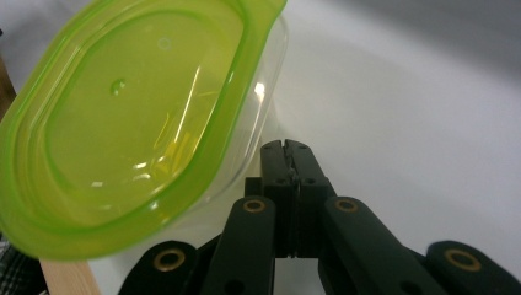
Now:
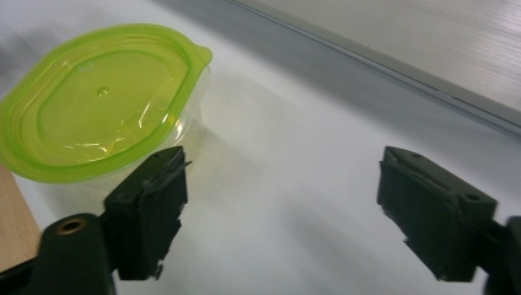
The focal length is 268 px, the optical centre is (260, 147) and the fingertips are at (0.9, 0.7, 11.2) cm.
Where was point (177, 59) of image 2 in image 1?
[224, 12]
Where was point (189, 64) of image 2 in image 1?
[246, 17]
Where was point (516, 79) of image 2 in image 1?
out of view
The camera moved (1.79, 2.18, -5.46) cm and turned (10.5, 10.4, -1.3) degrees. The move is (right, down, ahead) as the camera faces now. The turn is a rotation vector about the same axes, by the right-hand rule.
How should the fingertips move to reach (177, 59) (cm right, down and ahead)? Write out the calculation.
Match in image 1: (224, 12)
Lens distortion: small
Without the rotation = (224, 12) rotated by (-10.5, -10.4, 1.3) degrees = (180, 64)
Shift in y = 64 - 59 = 5 px, too small to triangulate
Estimated depth ~ 15.6 cm
Right of the camera = (x - centre x) * depth / focal length = (177 - 260) * 15.6 / 268 = -4.8 cm
Down from the camera = (y - centre y) * depth / focal length = (59 - 147) * 15.6 / 268 = -5.1 cm
Offset = (right, down, depth) - fingertips = (-4.8, -5.1, 15.6) - (0.9, 0.7, 11.2) = (-5.7, -5.8, 4.4) cm
Between the fingers? no
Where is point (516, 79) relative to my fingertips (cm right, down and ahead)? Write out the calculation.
Match in image 1: out of view, so can't triangulate
Estimated depth ~ 16.6 cm
Right of the camera = (x - centre x) * depth / focal length = (516 - 260) * 16.6 / 268 = 15.9 cm
Down from the camera = (y - centre y) * depth / focal length = (79 - 147) * 16.6 / 268 = -4.2 cm
Offset = (right, down, depth) - fingertips = (15.9, -4.2, 16.6) - (0.9, 0.7, 11.2) = (15.0, -4.9, 5.4) cm
Between the fingers? no
